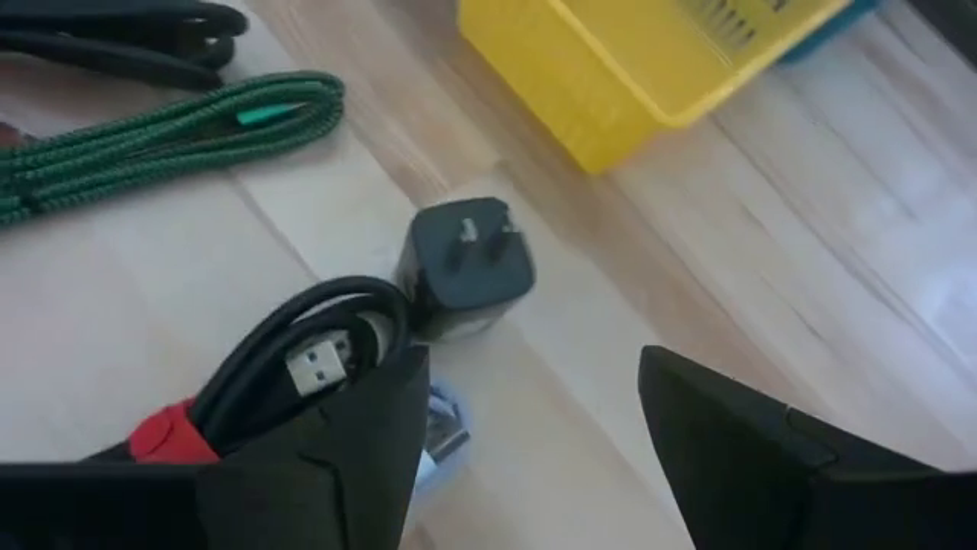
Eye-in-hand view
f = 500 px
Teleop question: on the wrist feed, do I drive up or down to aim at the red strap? Down
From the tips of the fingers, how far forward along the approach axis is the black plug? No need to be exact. 0.04 meters
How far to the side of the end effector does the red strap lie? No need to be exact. 0.09 meters left
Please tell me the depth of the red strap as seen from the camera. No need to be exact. 0.12 meters
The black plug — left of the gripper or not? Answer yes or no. Yes
